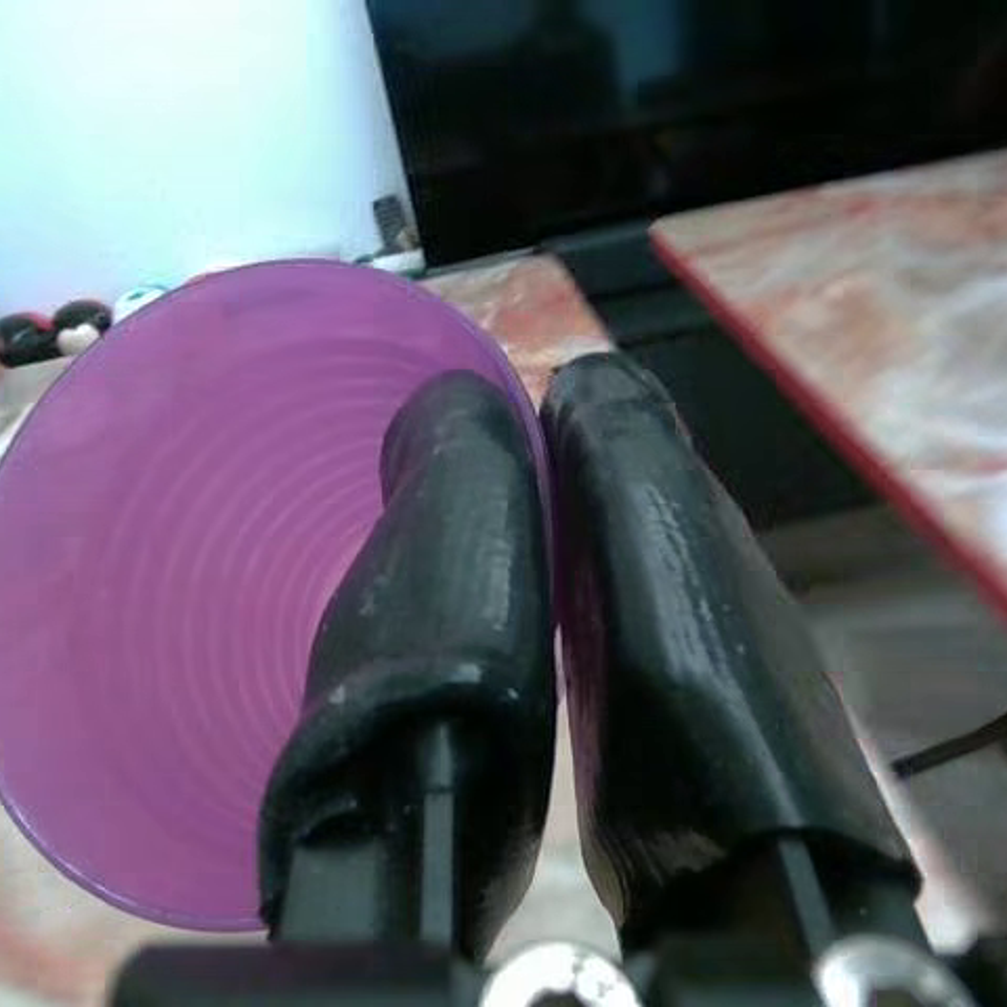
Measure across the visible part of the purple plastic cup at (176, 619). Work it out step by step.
Physical size ≈ 7.4 cm
Edge pixels: (33, 842), (396, 279)
Size in the image = sqrt((396 - 33)^2 + (842 - 279)^2) = 670 px
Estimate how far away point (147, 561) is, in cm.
11.8
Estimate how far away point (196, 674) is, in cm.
11.8
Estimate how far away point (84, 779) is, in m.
0.096
